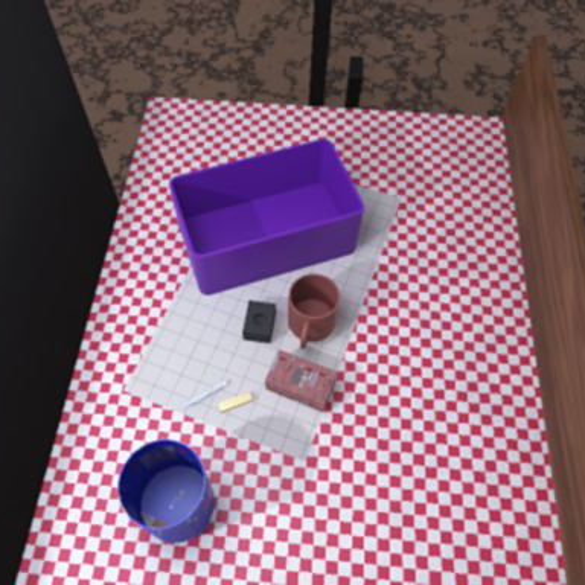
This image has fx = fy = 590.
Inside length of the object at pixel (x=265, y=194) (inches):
13
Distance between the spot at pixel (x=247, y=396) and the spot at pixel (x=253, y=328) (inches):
5
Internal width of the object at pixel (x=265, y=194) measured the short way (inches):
7
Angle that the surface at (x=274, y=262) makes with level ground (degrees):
90
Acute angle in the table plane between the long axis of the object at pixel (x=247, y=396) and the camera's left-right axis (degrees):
22
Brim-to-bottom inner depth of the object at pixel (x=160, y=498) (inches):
6
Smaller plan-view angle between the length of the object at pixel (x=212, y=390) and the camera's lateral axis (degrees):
33
